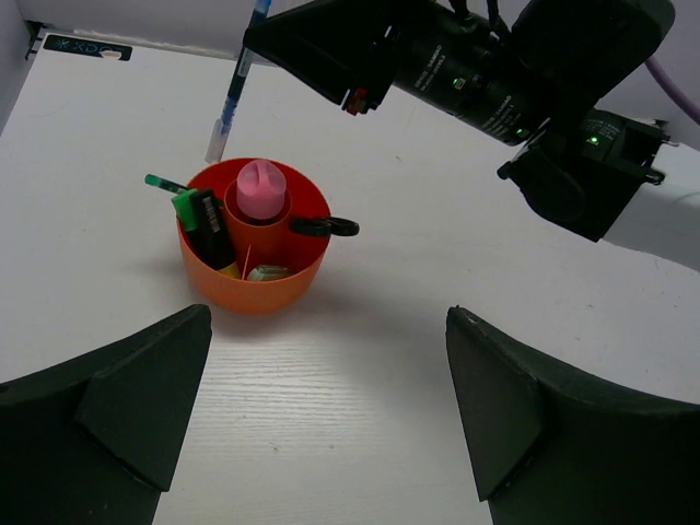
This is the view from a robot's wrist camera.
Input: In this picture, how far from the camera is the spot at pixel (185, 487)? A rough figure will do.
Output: 37 cm
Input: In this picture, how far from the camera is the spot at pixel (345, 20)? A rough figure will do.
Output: 27 cm
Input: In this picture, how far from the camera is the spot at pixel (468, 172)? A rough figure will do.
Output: 66 cm
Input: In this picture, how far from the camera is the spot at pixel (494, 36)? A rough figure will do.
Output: 27 cm
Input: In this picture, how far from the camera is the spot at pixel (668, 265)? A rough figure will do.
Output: 66 cm
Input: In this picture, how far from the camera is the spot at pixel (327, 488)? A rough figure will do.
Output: 40 cm
